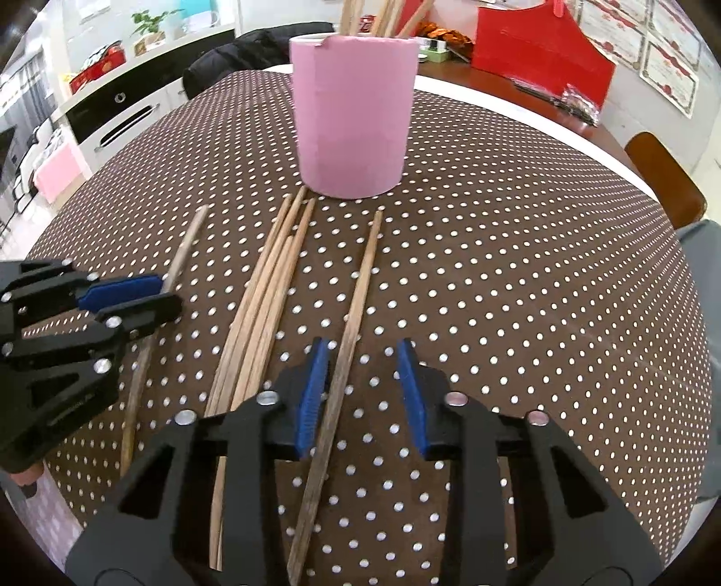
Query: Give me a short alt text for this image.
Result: Black grippers with blue fingertips reach over wooden sticks and a pink cup on a brown polka-dot tablecloth.
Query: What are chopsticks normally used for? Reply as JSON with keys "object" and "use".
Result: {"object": "chopsticks", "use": "picking up and eating food"}
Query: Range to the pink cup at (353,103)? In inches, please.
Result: 5.2 inches.
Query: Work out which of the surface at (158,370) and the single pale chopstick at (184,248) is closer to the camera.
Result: The surface at (158,370).
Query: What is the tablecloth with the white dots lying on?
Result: The dotted tablecloth is lying on a table.
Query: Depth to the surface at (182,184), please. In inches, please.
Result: 8.1 inches.
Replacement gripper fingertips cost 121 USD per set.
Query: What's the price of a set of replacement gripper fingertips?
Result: A set of replacement gripper fingertips costs 121 USD.
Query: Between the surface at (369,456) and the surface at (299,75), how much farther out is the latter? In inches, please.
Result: 1.1 inches.
